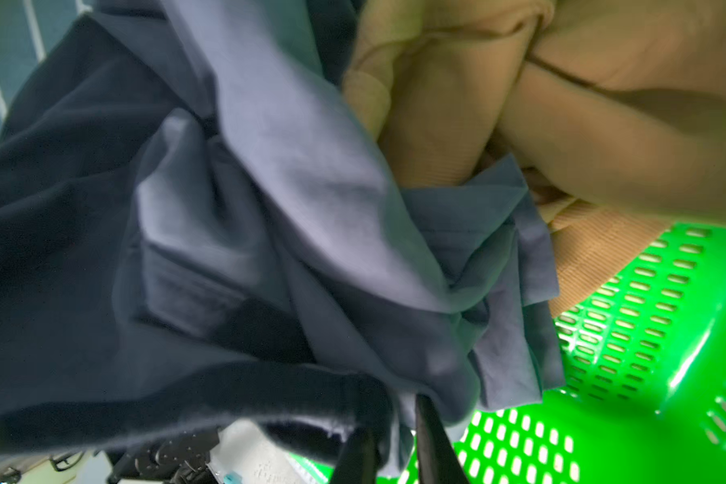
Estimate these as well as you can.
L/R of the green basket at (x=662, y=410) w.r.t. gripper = right
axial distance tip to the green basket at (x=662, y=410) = 2.6 centimeters
